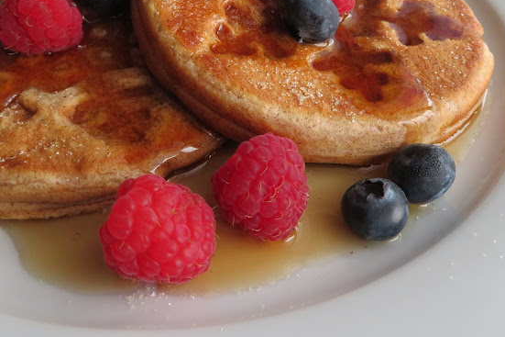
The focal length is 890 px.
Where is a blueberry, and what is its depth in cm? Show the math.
Position in the image: (422, 172)
Edge pixels: (389, 168), (455, 175)
Size in the image = sqrt((455 - 389)^2 + (175 - 168)^2) = 66 px
Actual size ≈ 1.5 cm
Depth = focal length * actual size / size in the image = 890 * 1.5 / 66 = 20.2 cm
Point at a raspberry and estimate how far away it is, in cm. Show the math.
Position in the image: (158, 231)
Edge pixels: (105, 220), (214, 244)
Size in the image = sqrt((214 - 105)^2 + (244 - 220)^2) = 112 px
Actual size ≈ 2.2 cm
Depth = focal length * actual size / size in the image = 890 * 2.2 / 112 = 17.5 cm
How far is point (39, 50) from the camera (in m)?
0.211
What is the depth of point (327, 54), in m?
0.216
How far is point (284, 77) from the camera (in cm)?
20.5
